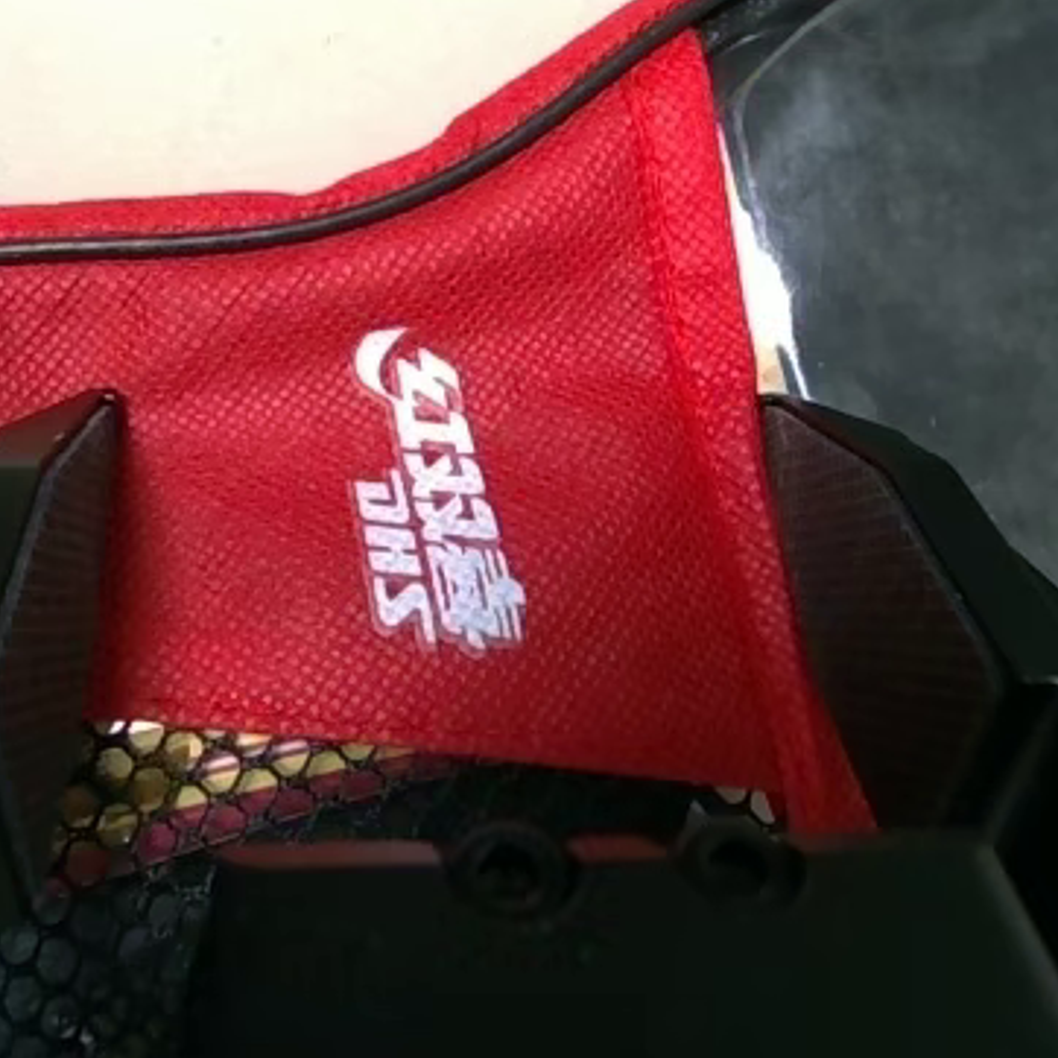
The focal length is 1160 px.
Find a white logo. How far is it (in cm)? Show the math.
Location: (442, 580)
Edge pixels: (366, 337), (463, 650)
Apparent span = sqrt((463 - 366)**2 + (650 - 337)**2) = 328 px
True span ~ 3.4 cm
Distance = focal length * true span / apparent span = 1160 * 3.4 / 328 = 12.0 cm
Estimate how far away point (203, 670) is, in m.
0.110
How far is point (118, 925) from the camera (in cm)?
11.0
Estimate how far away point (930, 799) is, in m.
0.090
